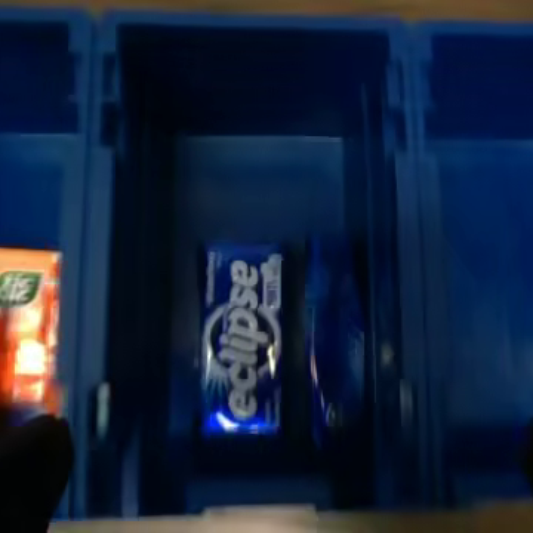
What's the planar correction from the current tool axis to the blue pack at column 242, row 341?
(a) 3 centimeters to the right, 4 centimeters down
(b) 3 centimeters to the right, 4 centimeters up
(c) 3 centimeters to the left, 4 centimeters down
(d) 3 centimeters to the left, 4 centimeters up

c

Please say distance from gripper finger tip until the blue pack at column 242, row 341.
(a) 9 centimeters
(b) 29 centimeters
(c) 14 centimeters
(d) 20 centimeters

a

